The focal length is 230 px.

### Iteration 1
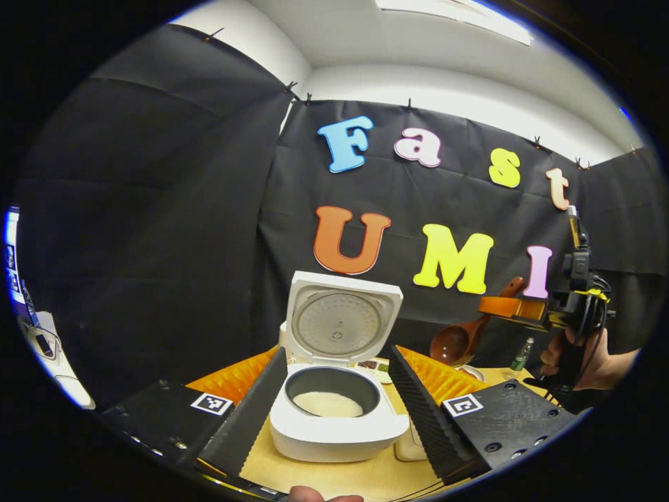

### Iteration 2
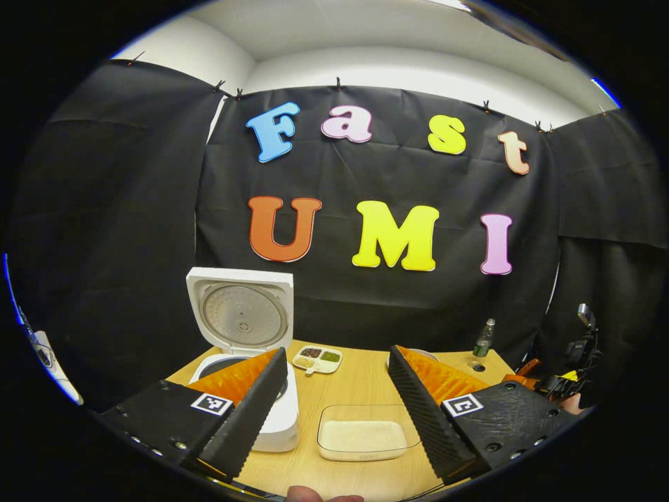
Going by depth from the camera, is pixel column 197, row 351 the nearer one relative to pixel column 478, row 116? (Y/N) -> N
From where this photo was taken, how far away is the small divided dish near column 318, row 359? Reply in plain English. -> Depth: 27.1 inches.
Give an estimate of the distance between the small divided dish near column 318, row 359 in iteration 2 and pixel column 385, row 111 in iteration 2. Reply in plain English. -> Close to 46.0 inches.
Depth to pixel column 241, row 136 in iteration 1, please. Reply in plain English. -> I'd estimate 29.2 inches.
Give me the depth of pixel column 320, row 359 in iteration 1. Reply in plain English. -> That's 18.9 inches.
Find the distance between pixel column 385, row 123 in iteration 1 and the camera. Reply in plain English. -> I'd say 35.3 inches.
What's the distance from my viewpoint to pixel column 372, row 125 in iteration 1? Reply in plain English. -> Somewhere near 35.7 inches.
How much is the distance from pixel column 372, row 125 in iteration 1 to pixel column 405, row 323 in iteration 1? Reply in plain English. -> About 41.4 inches, straight-line.
